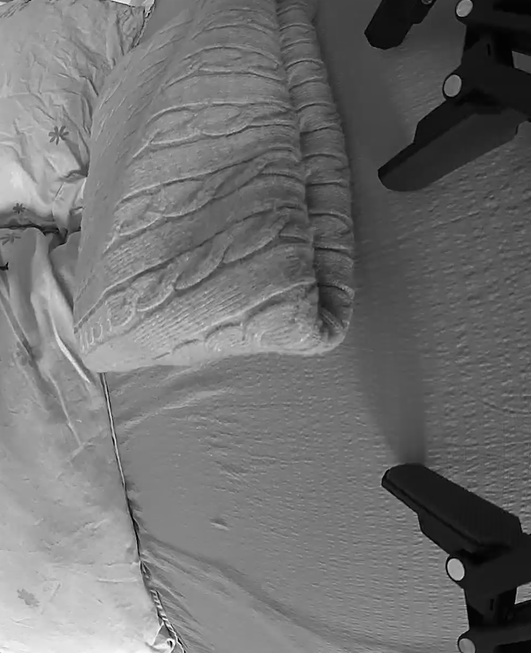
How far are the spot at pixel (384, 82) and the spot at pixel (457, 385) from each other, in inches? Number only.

5.2

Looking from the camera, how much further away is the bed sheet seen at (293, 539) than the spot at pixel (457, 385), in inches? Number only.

1.9

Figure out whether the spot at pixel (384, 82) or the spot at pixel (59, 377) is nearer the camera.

spot at pixel (384, 82)

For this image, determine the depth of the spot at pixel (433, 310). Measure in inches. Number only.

4.1

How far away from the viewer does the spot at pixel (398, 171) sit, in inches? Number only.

3.6

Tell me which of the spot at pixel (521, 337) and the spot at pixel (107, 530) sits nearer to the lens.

spot at pixel (521, 337)

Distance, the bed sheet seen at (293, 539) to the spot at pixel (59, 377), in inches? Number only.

9.2

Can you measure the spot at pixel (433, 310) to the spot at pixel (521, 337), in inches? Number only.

1.3

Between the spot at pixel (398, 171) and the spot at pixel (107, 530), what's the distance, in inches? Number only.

13.4

